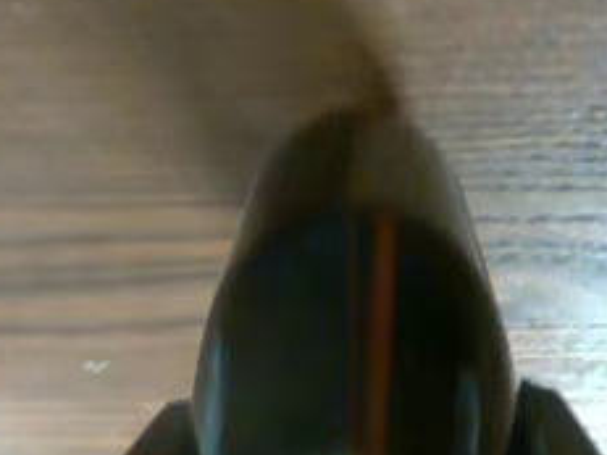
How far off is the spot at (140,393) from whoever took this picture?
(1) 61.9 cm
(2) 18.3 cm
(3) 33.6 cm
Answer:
(2)
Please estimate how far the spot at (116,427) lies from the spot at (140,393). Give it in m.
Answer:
0.011 m
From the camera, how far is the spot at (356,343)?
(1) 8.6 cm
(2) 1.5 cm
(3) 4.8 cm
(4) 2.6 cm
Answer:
(1)
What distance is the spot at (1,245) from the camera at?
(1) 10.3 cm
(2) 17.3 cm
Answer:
(2)
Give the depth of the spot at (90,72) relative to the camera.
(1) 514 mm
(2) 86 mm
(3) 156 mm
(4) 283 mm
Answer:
(3)
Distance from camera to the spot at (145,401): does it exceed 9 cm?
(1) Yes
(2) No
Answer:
(1)
